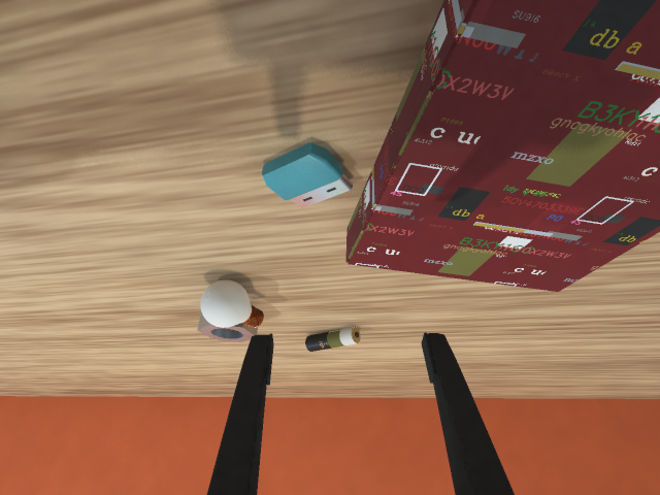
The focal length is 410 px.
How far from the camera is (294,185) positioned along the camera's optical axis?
0.173 m

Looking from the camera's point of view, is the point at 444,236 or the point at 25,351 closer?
the point at 444,236

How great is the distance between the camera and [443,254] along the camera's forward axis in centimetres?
19.1

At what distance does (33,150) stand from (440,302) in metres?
0.250

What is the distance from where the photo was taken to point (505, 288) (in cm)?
26.8

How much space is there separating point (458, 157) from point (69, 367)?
581mm

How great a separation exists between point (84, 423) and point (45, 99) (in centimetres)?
73.3

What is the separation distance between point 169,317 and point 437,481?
0.421m

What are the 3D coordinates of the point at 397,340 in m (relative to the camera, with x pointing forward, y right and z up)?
(0.373, 0.061, -0.085)

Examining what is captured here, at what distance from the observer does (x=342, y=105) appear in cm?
14.6

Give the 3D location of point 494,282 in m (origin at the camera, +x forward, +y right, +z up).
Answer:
(0.214, 0.086, -0.018)

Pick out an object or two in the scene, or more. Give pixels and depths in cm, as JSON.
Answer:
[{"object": "book", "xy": [520, 145], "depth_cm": 13.0}, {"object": "battery", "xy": [333, 339], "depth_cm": 34.6}, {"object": "bulb", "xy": [229, 305], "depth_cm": 25.7}, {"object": "plug", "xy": [306, 175], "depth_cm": 16.7}]

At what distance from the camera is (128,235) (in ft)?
0.760

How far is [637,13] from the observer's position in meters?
0.093

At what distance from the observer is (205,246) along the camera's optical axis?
239mm

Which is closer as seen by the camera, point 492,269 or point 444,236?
point 444,236

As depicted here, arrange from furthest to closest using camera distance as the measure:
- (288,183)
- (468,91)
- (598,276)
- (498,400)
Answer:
1. (498,400)
2. (598,276)
3. (288,183)
4. (468,91)

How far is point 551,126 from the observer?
12.2cm
